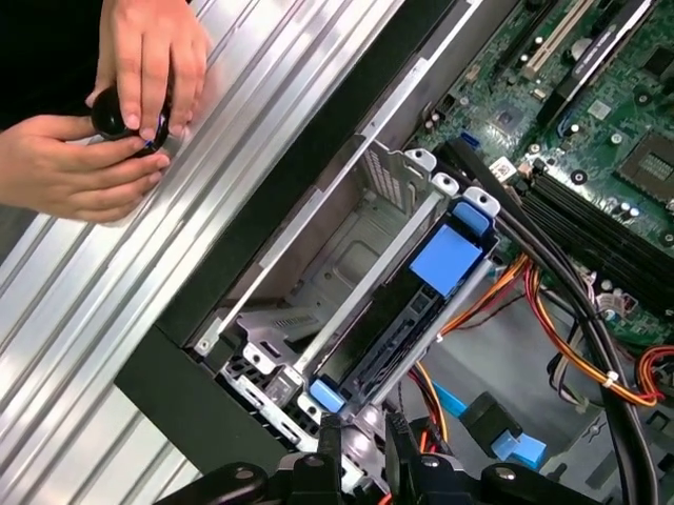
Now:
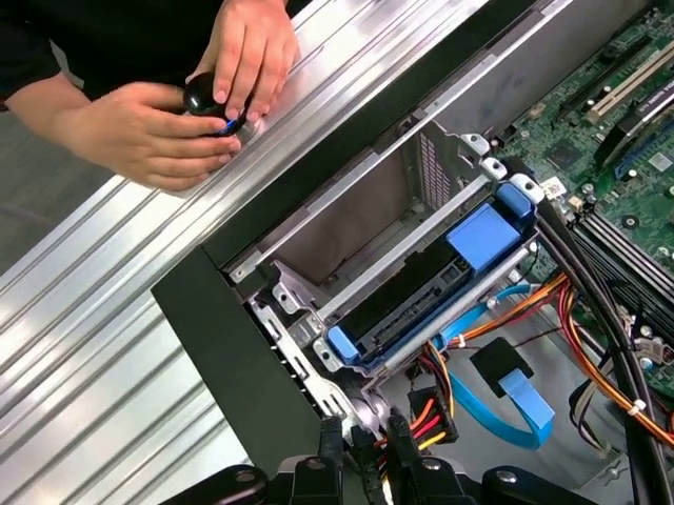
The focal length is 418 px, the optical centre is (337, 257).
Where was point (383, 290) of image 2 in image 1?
[356, 331]
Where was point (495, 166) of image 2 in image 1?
[446, 182]
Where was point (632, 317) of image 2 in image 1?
[592, 275]
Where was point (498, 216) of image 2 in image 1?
[457, 235]
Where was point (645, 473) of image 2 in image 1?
[624, 439]
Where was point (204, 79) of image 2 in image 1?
[109, 95]
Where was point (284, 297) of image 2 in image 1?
[257, 357]
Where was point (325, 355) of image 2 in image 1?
[312, 409]
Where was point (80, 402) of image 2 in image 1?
[69, 458]
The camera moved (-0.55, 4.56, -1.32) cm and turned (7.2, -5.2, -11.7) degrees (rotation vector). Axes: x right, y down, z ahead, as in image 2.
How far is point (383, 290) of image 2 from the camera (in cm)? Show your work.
Match in image 1: (356, 331)
Lens distortion: small
Without the rotation = (356, 331) rotated by (-7.2, 5.2, 11.7) degrees = (374, 393)
Parallax in y = 393 − 290 = 103 px
Pixels from centre = 393 − 257 = 136 px
Depth = (focal length × move down − pixels from centre × move ahead) ÷ parallax = (418 × 4.56 − 136 × (-1.32)) ÷ 103 = (1906.08 − (-179.52)) ÷ 103 = 2085.6 ÷ 103 = 20.2 cm
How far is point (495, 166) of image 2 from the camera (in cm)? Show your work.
Match in image 1: (446, 182)
Lens distortion: small
Without the rotation = (446, 182) rotated by (-7.2, 5.2, 11.7) degrees = (494, 261)
Parallax in y = 261 − 166 = 95 px
Pixels from centre = 261 − 257 = 4 px
Depth = (focal length × move down − pixels from centre × move ahead) ÷ parallax = (418 × 4.56 − 4 × (-1.32)) ÷ 95 = (1906.08 − (-5.28)) ÷ 95 = 1911.36 ÷ 95 = 20.1 cm
